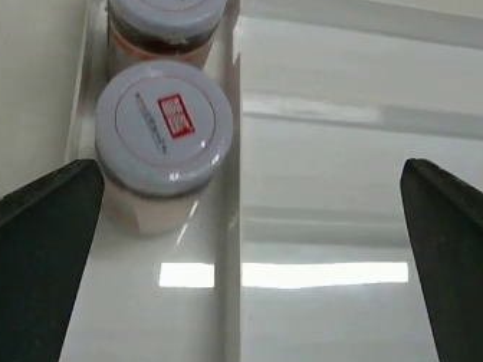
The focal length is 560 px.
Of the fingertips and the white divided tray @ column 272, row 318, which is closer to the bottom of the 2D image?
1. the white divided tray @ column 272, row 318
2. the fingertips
1
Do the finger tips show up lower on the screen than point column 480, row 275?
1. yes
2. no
2
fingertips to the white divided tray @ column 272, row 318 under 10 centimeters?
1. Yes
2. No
2
